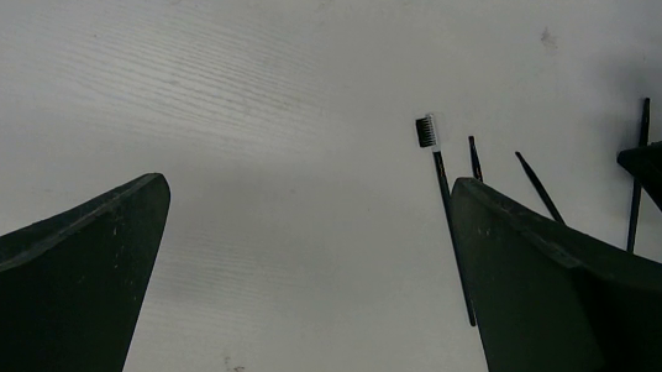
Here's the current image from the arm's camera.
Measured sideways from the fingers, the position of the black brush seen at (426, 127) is 8.0 centimetres right.
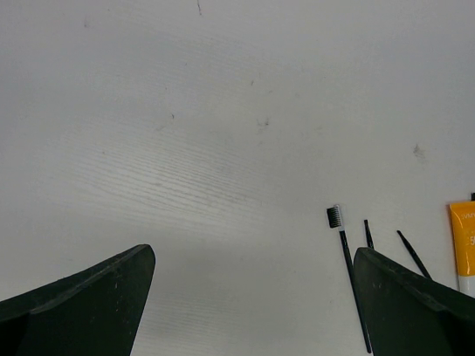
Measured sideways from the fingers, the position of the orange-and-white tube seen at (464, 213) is 24.5 centimetres right.
